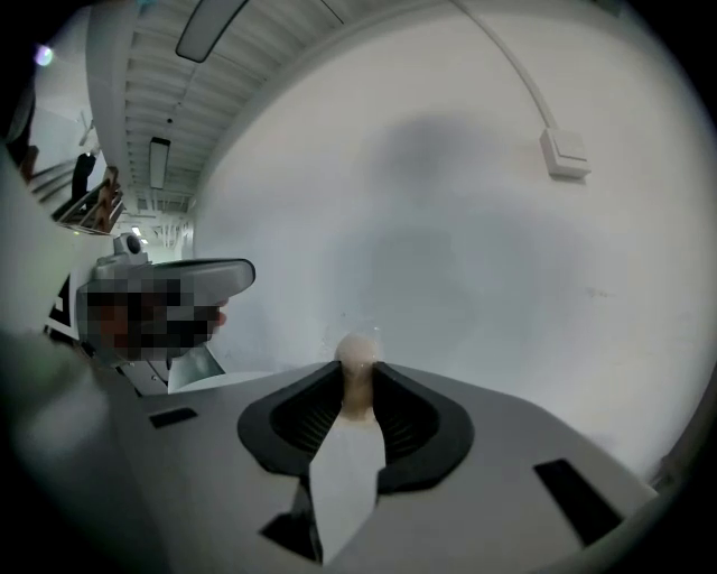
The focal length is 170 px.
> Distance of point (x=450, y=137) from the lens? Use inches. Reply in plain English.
From the lens, point (x=450, y=137) is about 10.0 in away.
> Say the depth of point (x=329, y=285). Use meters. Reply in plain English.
Point (x=329, y=285) is at a depth of 0.455 m.
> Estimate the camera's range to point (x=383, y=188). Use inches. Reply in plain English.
Relative to the camera, point (x=383, y=188) sits at a depth of 13.6 in.
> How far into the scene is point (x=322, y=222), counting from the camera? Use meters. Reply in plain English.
Point (x=322, y=222) is at a depth of 0.450 m.
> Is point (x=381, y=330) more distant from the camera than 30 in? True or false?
False.
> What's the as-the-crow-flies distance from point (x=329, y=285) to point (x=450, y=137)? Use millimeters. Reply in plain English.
The actual distance between point (x=329, y=285) and point (x=450, y=137) is close to 448 mm.
